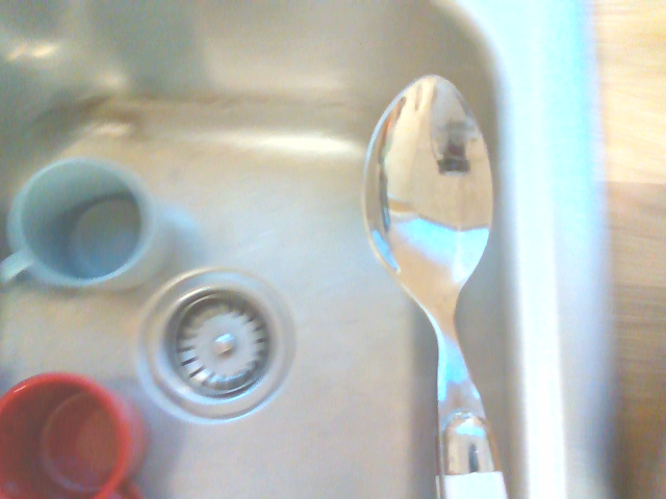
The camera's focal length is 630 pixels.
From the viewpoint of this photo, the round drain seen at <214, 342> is 0.48 m away.
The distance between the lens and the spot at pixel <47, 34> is 0.46 m.
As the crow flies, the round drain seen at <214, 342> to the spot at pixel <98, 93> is 0.22 m.
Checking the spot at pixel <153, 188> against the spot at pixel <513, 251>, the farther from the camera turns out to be the spot at pixel <153, 188>.
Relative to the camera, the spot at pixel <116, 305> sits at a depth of 0.49 m.
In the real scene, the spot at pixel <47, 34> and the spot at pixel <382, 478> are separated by 0.40 m, point to point.
